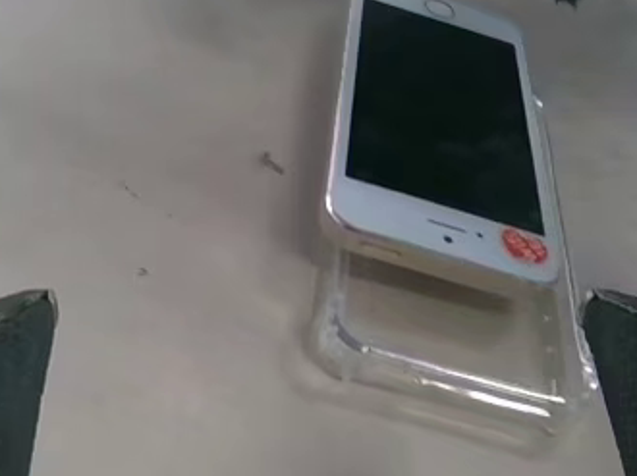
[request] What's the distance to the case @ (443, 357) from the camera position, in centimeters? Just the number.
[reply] 15.9
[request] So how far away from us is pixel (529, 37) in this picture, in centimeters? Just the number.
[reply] 27.1
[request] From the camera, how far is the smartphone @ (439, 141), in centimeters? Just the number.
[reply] 18.9
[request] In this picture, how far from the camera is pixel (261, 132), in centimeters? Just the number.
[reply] 19.2
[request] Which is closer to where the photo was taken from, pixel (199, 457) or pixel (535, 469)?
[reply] pixel (199, 457)
